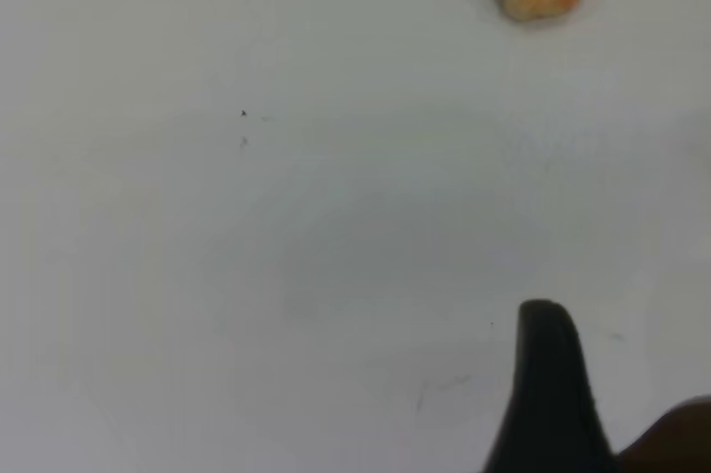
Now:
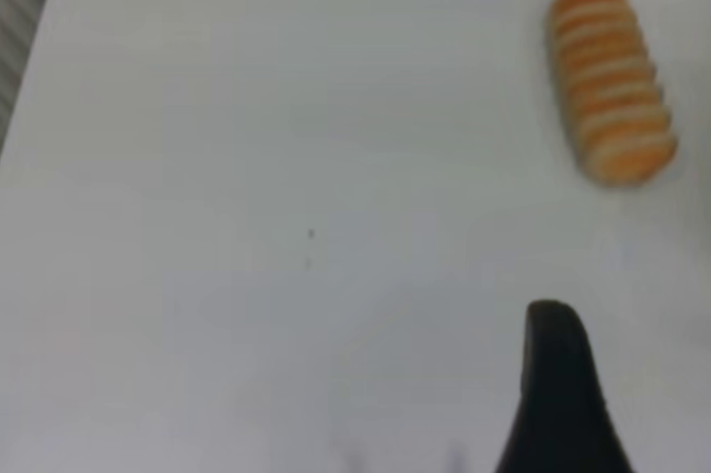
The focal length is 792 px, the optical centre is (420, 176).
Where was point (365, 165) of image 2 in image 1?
[287, 42]
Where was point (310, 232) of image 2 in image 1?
[239, 110]
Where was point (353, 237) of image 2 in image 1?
[284, 109]
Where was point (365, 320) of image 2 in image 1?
[306, 182]
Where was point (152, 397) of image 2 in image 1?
[91, 285]
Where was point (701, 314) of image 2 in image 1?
[641, 124]
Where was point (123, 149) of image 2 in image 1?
[36, 62]
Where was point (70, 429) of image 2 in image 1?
[7, 330]
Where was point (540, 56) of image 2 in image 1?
out of view
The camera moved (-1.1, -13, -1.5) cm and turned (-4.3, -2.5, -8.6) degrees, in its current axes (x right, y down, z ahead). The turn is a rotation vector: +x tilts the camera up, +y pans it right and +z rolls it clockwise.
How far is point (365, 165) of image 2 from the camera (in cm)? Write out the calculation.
In image 1: (287, 42)
Lens distortion: small
Corrected for the turn = (287, 42) rotated by (4.3, 2.5, 8.6) degrees = (346, -35)
Shift in y = -35 - 165 = -200 px
Pixels from centre = -35 - 176 = -211 px
Depth = (focal length × move down - pixels from centre × move ahead) / shift = (792 × (-13) - (-211) × (-1.5)) / (-200) = (-10296 - 316.5) / (-200) = -10612.5 / (-200) = 53.1 cm
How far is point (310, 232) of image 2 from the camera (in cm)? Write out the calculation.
In image 1: (239, 110)
Lens distortion: small
Corrected for the turn = (239, 110) rotated by (4.3, 2.5, 8.6) degrees = (290, 27)
Shift in y = 27 - 232 = -205 px
Pixels from centre = 27 - 176 = -149 px
Depth = (focal length × move down - pixels from centre × move ahead) / shift = (792 × (-13) - (-149) × (-1.5)) / (-205) = (-10296 - 223.5) / (-205) = -10519.5 / (-205) = 51.3 cm
